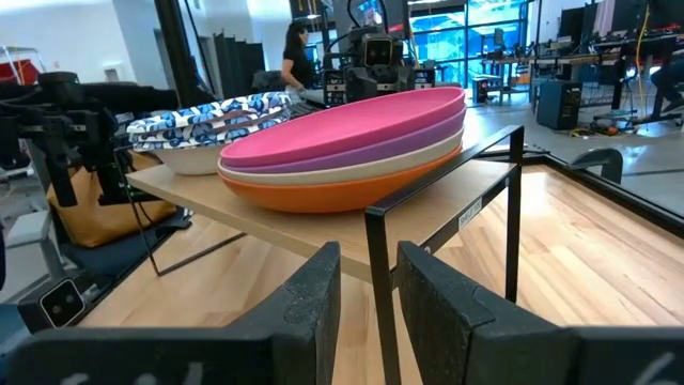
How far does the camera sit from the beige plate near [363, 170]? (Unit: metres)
Depth: 0.197 metres.
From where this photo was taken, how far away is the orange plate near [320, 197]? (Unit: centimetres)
Looks like 20.6 centimetres.
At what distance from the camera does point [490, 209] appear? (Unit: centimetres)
The depth is 55.2 centimetres.
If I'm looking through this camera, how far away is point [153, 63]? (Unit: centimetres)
I'd estimate 467.2 centimetres.
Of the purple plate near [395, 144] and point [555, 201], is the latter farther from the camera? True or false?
true
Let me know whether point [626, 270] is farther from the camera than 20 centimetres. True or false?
true
